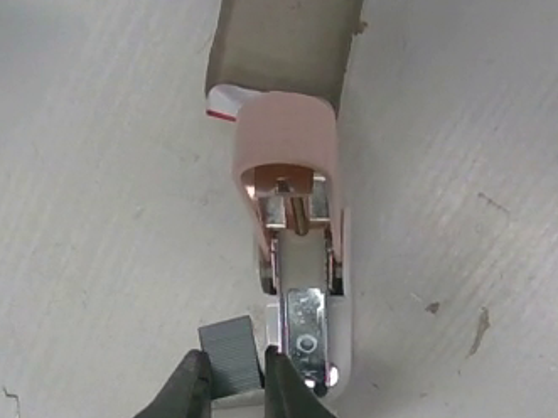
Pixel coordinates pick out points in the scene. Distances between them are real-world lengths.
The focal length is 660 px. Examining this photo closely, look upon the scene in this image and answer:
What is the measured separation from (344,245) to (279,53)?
6.0 cm

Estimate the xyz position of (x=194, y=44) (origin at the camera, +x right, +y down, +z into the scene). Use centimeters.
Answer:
(-2.5, -4.9, 20.2)

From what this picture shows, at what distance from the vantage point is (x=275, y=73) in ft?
0.651

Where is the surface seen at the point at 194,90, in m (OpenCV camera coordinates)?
(-0.026, -0.036, 0.204)

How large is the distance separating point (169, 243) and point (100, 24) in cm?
7.0

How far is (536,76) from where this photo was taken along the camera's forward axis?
192 mm

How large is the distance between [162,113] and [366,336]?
0.095m

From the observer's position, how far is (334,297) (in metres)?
0.203

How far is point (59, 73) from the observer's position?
0.208 m

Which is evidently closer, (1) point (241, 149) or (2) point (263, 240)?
(1) point (241, 149)

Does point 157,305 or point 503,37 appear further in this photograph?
point 157,305

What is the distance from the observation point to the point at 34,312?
0.731 feet

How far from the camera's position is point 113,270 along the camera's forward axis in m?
0.217

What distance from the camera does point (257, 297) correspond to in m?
0.212

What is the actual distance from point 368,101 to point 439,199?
0.036 m

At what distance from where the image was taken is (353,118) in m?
0.199

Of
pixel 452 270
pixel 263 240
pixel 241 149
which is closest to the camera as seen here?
pixel 241 149

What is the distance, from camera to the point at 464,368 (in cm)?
20.7

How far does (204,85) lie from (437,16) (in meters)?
0.069

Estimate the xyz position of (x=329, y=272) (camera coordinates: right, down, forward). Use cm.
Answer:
(1.4, 1.8, 18.7)

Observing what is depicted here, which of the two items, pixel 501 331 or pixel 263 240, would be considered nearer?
pixel 263 240

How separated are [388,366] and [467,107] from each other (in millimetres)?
83

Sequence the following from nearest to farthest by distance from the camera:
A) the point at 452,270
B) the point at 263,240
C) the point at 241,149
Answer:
the point at 241,149 < the point at 263,240 < the point at 452,270
